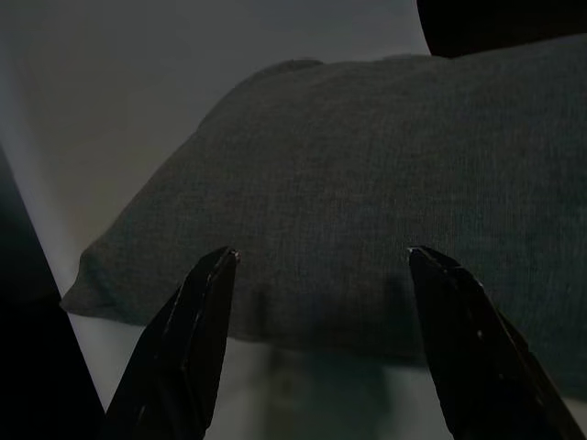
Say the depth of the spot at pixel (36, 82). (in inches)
Depth: 8.0 in.
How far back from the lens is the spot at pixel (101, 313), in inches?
It's about 8.0 in away.
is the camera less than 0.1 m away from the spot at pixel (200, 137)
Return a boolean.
false
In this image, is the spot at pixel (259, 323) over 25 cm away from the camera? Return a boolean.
false
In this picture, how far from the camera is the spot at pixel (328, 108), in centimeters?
I'd say 20.3 cm.
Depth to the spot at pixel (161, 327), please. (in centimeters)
The depth is 7.8 cm.
